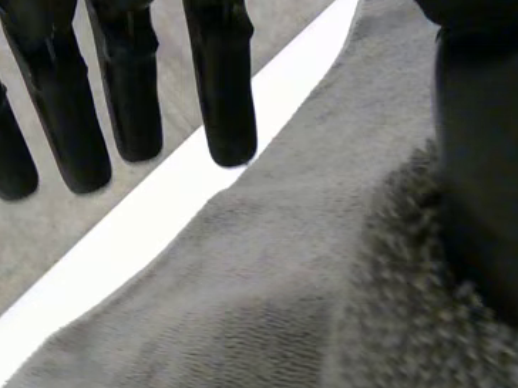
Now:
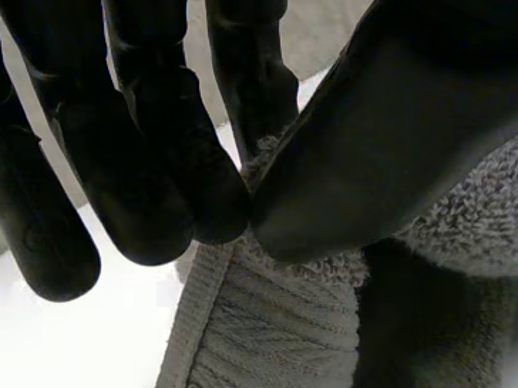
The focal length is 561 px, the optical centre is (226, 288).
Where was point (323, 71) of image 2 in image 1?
[160, 168]
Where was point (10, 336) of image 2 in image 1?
out of view
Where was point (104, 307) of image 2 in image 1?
out of view
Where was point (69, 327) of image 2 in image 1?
out of view
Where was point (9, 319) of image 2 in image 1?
out of view
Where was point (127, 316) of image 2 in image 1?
out of view
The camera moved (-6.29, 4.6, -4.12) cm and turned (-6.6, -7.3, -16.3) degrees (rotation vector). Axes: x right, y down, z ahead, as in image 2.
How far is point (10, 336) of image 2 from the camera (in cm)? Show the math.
Match in image 1: out of view, so can't triangulate
Depth by eye ~ 47.7 cm
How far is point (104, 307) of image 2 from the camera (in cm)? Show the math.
Match in image 1: out of view, so can't triangulate
Depth by eye ~ 42.6 cm
